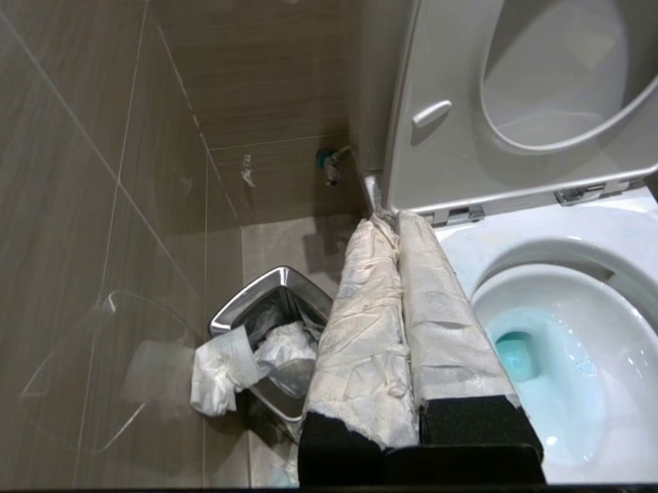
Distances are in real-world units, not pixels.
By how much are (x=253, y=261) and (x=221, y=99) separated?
17.04 inches

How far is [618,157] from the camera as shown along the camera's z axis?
597 mm

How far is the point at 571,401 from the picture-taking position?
65.0 centimetres

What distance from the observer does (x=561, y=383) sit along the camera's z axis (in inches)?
26.53

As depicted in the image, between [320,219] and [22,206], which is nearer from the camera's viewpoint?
[22,206]

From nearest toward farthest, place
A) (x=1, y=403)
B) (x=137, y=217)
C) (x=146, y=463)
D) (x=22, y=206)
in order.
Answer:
(x=1, y=403), (x=22, y=206), (x=146, y=463), (x=137, y=217)

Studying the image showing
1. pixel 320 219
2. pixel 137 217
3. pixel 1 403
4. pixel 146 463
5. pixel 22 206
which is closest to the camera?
pixel 1 403

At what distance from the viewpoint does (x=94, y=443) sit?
1.232ft

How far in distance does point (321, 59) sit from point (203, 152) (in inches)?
11.32

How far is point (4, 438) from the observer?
279 mm

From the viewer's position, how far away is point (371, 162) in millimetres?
601

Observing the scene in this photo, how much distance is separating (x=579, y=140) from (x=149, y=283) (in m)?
0.57

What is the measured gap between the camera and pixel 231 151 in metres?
0.93

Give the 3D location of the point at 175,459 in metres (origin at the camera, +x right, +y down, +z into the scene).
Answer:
(-0.182, 0.254, 0.528)

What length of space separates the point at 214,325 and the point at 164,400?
0.630 ft

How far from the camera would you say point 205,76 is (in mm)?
777

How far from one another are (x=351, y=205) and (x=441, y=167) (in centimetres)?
56.7

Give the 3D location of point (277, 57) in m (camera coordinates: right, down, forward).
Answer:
(-0.086, -0.320, 0.758)

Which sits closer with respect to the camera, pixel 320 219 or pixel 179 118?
pixel 179 118

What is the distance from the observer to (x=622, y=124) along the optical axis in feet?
1.83

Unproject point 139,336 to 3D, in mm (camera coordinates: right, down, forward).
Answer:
(-205, 99, 490)

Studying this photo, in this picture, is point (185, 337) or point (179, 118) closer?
point (185, 337)

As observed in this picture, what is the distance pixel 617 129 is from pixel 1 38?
2.174 feet
